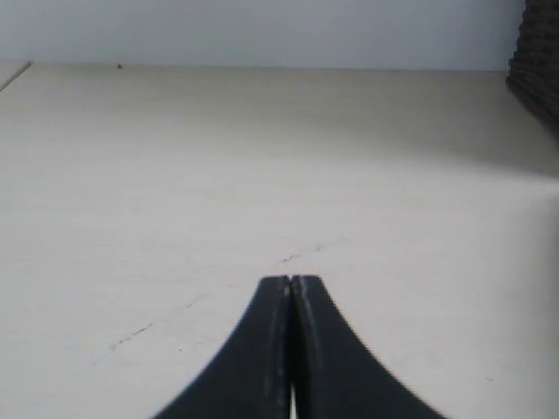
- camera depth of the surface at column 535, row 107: 565 millimeters
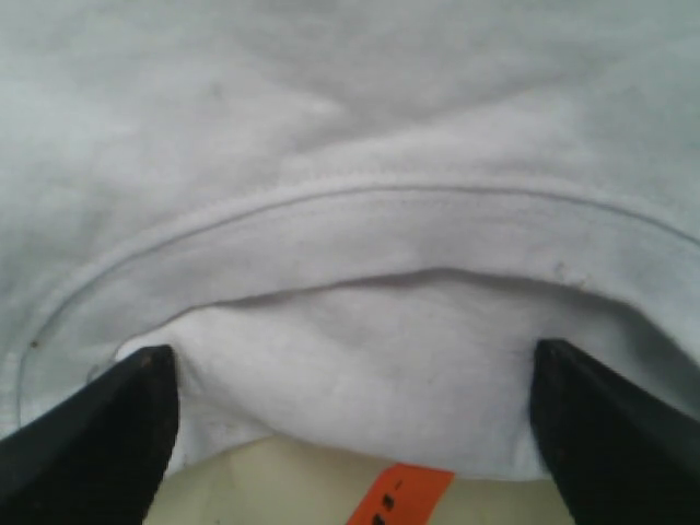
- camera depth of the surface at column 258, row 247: 111 millimeters
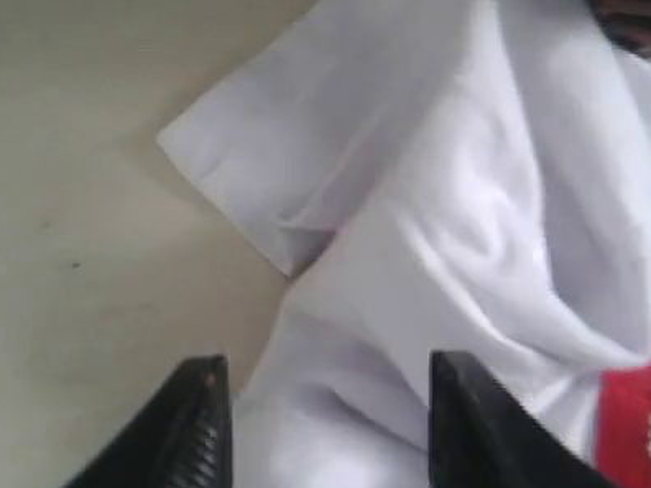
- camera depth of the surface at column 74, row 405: 219 millimeters
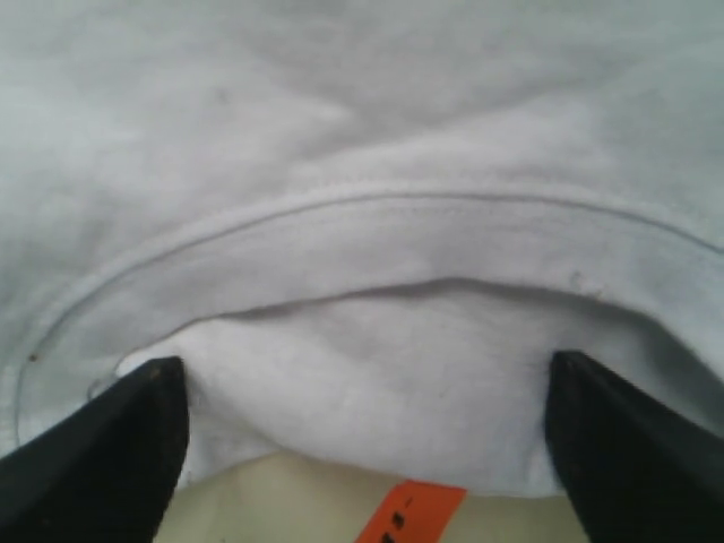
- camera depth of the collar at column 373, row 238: 107 millimeters
